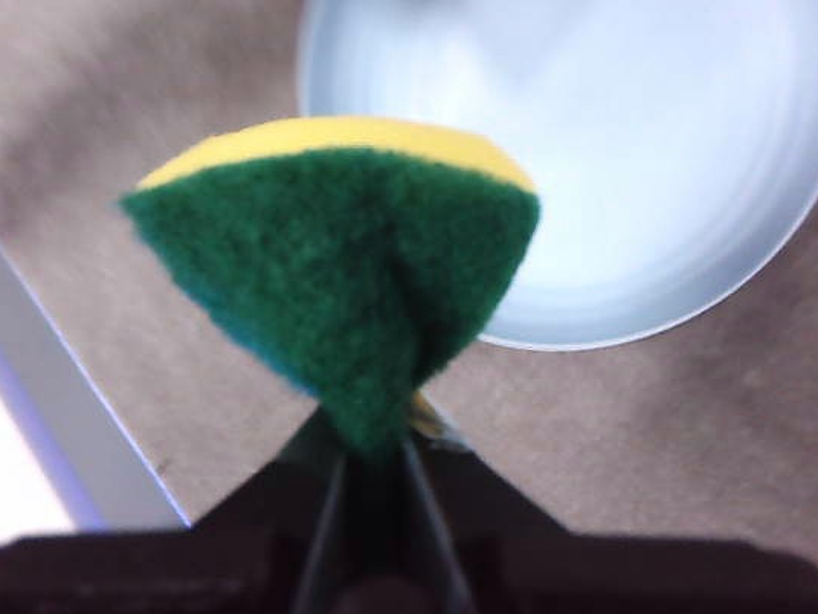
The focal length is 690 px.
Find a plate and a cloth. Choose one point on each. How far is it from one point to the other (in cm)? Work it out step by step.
Plate: pixel (638, 101), depth ≈ 29.3 cm
Cloth: pixel (333, 271), depth ≈ 9.2 cm
Offset in the image plane ≈ 13.7 cm
Depth offset = 29.3 - 9.2 = 20.1 cm
Distance = sqrt(offset in the image plane^2 + depth offset^2) = sqrt(13.7^2 + 20.1^2) = 24.3 cm
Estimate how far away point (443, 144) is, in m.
0.10
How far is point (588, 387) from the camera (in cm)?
28.0
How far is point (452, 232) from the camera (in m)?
0.10
